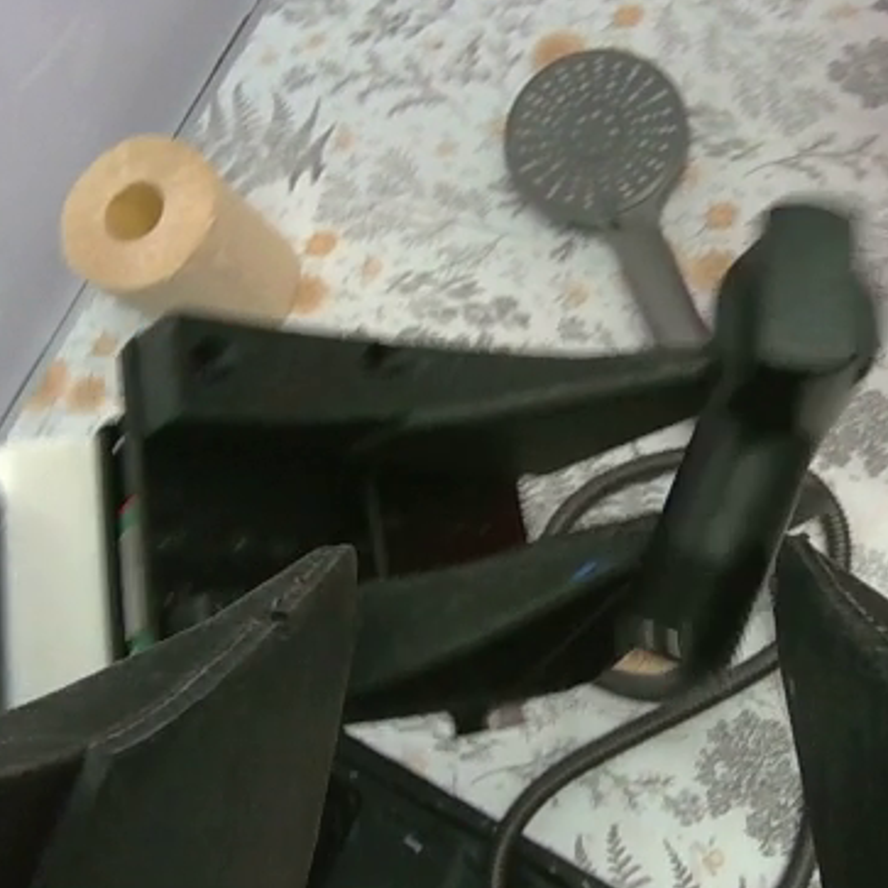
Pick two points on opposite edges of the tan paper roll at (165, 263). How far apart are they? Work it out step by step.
True span ≈ 9.0 cm
Edge pixels: (128, 302), (234, 193)
Apparent span = sqrt((234 - 128)^2 + (302 - 193)^2) = 152 px
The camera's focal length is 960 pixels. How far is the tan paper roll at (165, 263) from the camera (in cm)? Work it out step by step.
Distance = focal length * true span / apparent span = 960 * 9.0 / 152 = 56.8 cm
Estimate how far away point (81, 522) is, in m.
0.17
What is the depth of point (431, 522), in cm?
21.0
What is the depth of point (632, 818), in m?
0.52
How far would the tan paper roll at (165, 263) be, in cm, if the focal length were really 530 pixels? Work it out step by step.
Distance = focal length * true span / apparent span = 530 * 9.0 / 152 = 31.4 cm
